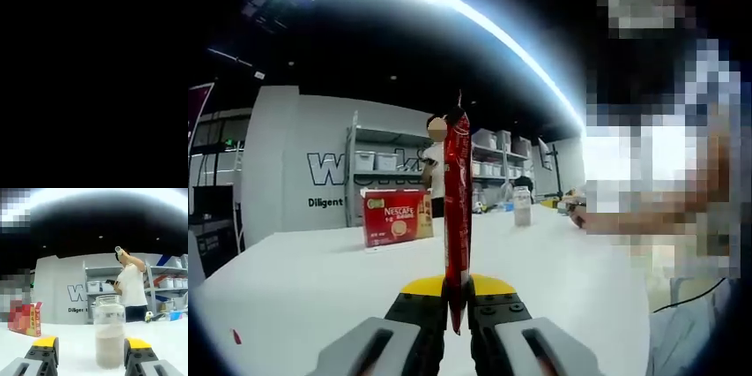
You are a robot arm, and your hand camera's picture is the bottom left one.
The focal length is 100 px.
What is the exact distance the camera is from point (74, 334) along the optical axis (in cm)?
52.4

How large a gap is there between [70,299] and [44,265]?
135.8 cm

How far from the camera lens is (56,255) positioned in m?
2.98

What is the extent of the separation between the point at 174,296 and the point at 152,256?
1454 millimetres

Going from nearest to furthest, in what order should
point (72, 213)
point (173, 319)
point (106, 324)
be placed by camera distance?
point (106, 324) → point (173, 319) → point (72, 213)

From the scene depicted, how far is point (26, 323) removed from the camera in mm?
404

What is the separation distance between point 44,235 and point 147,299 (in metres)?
3.17

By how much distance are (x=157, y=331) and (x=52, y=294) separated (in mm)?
2699

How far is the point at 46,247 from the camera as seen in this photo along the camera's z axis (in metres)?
2.56

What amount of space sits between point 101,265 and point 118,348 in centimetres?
279.3

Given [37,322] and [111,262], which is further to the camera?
[111,262]

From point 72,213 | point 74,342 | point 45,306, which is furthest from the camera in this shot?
point 45,306

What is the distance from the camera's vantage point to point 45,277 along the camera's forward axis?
2.77 m

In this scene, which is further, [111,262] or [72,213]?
[111,262]

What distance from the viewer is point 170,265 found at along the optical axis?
2.61 m

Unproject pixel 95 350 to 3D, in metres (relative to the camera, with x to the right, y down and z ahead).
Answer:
(0.006, 0.226, 0.278)

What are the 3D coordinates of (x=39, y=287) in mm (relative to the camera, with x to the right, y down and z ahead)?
(-1614, 126, 2691)

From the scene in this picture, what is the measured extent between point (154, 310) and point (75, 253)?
2629 millimetres

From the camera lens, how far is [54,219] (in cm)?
175.5

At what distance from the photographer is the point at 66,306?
2.66 meters

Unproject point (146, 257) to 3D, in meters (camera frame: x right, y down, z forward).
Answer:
(1.687, -0.836, 2.885)

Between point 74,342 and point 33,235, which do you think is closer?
point 74,342

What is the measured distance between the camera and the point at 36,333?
39.3 cm
